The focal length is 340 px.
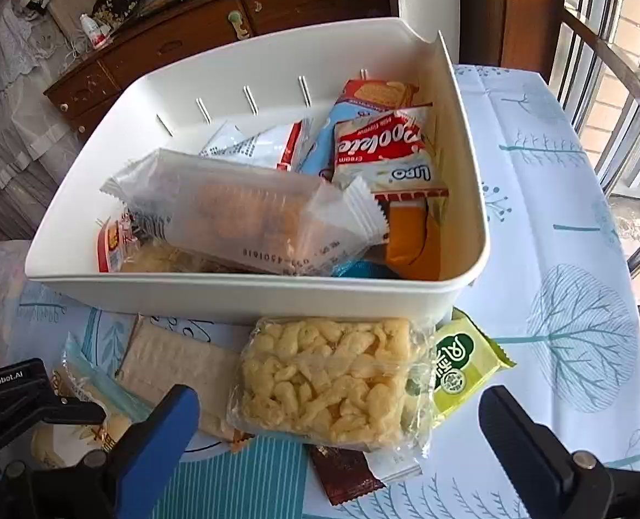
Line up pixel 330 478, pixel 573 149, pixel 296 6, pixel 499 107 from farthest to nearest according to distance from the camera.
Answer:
pixel 296 6 > pixel 499 107 > pixel 573 149 > pixel 330 478

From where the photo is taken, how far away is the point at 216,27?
67.0cm

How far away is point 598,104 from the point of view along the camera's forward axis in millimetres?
424

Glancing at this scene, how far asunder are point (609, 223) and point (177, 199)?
0.286 metres

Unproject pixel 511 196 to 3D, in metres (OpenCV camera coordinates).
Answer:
(0.141, -0.050, 0.217)

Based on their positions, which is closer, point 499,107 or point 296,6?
point 499,107

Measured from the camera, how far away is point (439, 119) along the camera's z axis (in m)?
0.186

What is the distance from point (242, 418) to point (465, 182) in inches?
6.26

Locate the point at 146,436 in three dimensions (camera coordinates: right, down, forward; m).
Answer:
(-0.048, 0.046, 0.072)

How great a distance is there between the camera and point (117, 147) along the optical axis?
0.933 feet

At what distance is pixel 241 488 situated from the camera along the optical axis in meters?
0.165

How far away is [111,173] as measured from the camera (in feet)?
0.924

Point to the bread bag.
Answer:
(97, 389)

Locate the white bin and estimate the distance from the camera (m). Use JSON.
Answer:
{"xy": [464, 177], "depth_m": 0.143}

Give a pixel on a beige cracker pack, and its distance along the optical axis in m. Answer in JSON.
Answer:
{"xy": [180, 368], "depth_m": 0.198}

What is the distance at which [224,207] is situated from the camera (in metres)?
0.122

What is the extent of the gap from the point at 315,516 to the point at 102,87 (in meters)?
1.211

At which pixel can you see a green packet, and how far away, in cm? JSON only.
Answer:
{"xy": [464, 362], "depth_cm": 15.8}

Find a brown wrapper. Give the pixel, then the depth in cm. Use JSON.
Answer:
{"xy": [344, 471], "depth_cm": 15.2}

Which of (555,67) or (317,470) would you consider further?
(555,67)

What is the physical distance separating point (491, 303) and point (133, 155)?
35.9cm

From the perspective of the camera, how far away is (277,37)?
0.827 feet
